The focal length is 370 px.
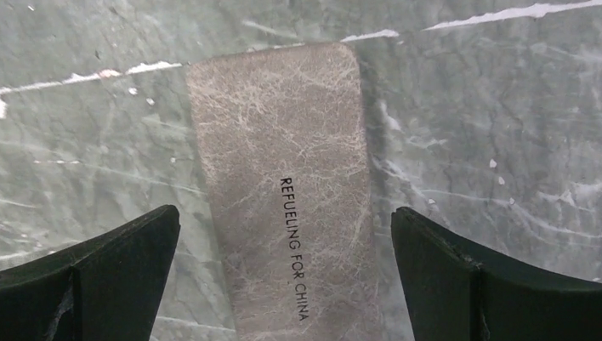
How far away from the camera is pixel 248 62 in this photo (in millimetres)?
133

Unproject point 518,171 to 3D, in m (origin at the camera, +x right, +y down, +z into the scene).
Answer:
(0.110, 0.000, 0.187)

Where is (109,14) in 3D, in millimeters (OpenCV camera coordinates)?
(-83, -67, 157)

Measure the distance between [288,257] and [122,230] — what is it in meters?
0.07

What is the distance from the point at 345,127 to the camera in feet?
0.46

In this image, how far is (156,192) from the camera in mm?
180

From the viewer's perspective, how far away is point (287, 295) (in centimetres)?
15.9

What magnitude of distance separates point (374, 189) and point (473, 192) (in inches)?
2.03

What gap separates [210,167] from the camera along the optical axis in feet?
0.47

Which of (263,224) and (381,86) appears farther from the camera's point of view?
(381,86)

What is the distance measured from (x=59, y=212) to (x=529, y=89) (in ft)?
0.78

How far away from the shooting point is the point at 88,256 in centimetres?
9.2

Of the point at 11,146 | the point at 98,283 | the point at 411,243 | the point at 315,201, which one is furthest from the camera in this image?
the point at 11,146

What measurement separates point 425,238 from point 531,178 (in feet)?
0.37

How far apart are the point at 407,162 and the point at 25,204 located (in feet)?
0.62

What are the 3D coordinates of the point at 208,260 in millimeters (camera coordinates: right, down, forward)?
(-48, 47, 191)

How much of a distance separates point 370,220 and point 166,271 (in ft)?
0.27

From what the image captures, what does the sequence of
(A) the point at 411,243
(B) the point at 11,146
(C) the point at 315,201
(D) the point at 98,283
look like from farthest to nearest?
(B) the point at 11,146, (C) the point at 315,201, (A) the point at 411,243, (D) the point at 98,283

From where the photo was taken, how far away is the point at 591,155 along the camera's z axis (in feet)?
0.61

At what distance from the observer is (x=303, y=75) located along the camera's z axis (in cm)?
13.5

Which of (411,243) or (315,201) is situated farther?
(315,201)

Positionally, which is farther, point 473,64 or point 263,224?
point 473,64

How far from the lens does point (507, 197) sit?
7.51 inches
